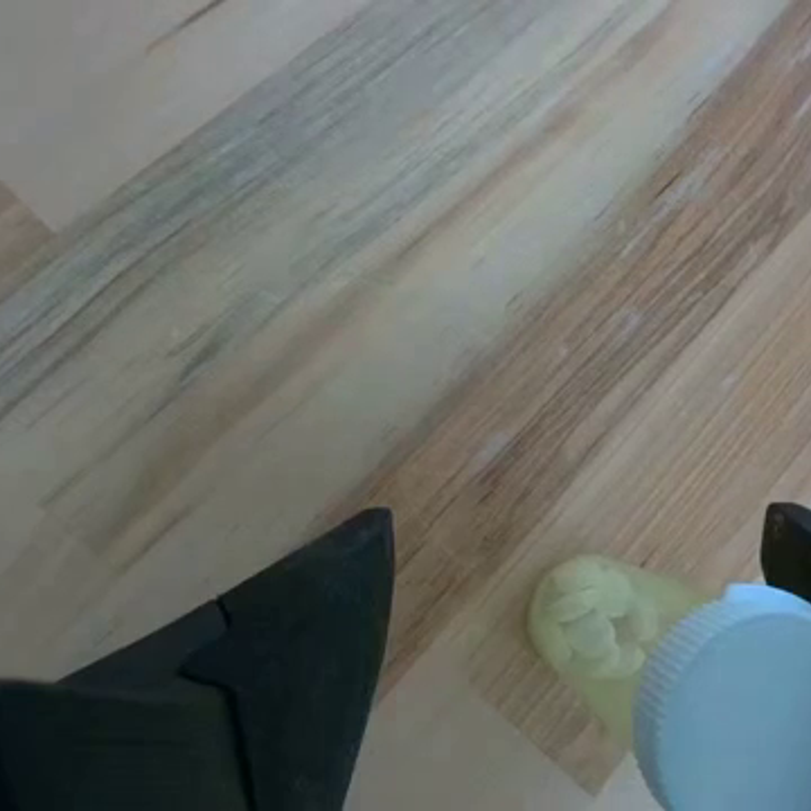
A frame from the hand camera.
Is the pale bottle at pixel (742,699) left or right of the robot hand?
right

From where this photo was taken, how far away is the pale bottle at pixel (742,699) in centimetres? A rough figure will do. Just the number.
7

